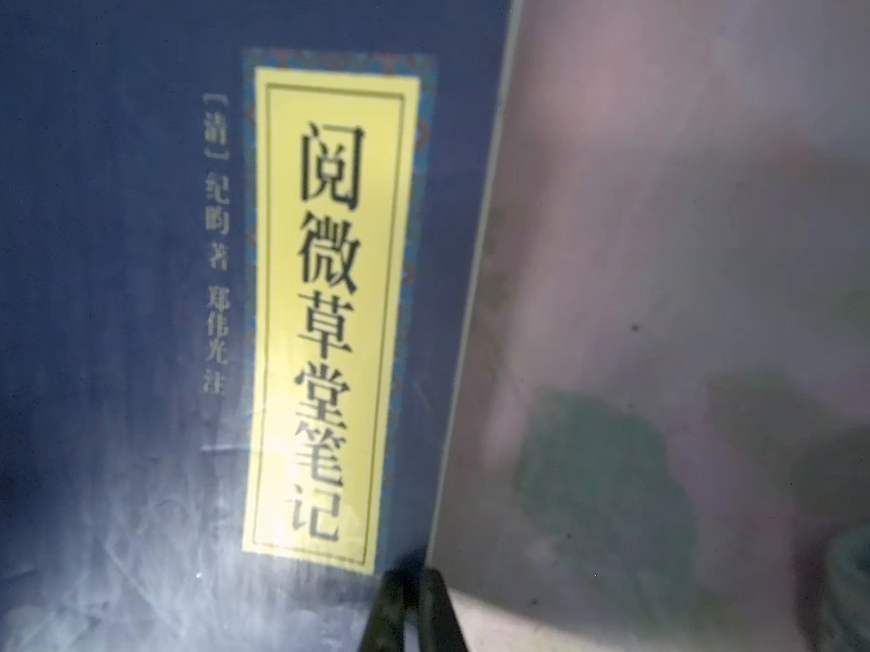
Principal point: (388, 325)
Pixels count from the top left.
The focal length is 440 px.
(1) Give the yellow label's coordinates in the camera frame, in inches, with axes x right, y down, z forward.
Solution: (-0.4, -1.2, 2.8)
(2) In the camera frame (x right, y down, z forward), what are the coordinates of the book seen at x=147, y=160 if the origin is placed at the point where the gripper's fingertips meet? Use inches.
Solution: (-2.0, -3.1, -0.6)
